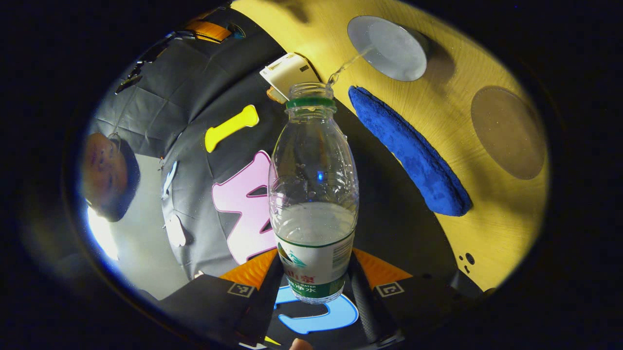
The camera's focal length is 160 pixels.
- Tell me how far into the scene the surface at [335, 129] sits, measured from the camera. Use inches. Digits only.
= 3.5
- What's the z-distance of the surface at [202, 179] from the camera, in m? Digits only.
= 0.551
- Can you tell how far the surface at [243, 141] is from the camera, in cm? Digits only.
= 50.2
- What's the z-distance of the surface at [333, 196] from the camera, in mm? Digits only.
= 84
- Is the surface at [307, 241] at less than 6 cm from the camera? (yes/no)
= No
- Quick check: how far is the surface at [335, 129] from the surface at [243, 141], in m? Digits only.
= 0.499
